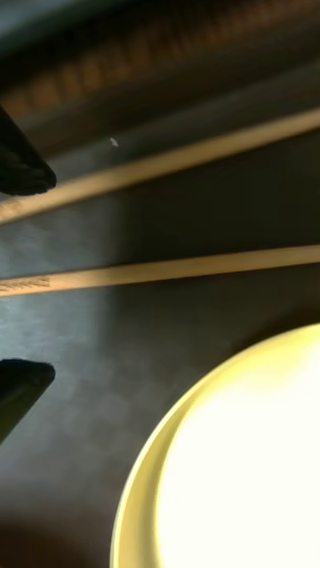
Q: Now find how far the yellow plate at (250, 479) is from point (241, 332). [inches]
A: From point (241, 332) to the yellow plate at (250, 479) it is 2.3 inches.
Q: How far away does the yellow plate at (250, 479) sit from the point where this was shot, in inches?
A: From the lens, the yellow plate at (250, 479) is about 5.5 inches away.
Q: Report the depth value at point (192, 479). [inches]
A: Relative to the camera, point (192, 479) sits at a depth of 5.5 inches.
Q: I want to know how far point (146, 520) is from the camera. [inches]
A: Point (146, 520) has a depth from the camera of 5.5 inches.
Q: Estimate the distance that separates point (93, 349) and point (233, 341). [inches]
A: Going straight from point (93, 349) to point (233, 341) covers 2.3 inches.
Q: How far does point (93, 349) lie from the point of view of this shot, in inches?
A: From the viewpoint of this photo, point (93, 349) is 5.7 inches away.
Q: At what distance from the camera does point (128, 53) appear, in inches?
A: Along the camera's viewing axis, point (128, 53) is 5.3 inches out.
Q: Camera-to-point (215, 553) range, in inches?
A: The distance from the camera to point (215, 553) comes out to 5.6 inches.
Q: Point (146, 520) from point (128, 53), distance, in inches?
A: Straight-line distance, point (146, 520) to point (128, 53): 7.4 inches.
